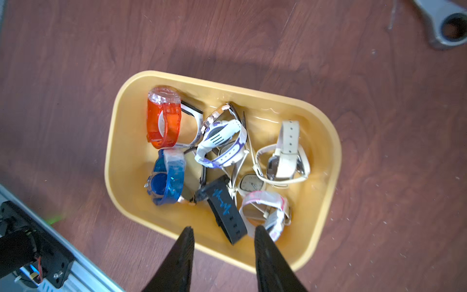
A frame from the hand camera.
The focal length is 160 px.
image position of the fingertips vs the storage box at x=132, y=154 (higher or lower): Lower.
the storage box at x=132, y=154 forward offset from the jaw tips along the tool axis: 13.4 cm.
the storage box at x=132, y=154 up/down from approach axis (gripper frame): Down: 2.6 cm.
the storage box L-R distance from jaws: Left: 13.3 cm.
